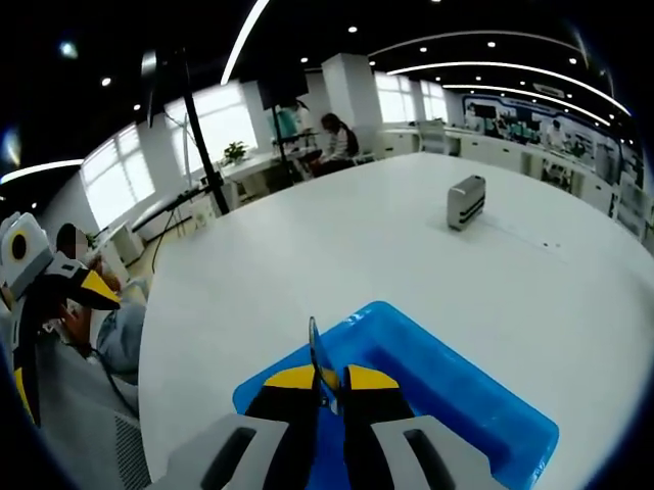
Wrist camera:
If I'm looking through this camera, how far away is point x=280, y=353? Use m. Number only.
0.185
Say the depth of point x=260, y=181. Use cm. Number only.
266.4
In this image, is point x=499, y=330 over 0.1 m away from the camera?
Yes
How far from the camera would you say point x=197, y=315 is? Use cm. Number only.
24.5
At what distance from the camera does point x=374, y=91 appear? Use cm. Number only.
309.8
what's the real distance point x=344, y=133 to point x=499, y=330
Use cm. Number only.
215.9
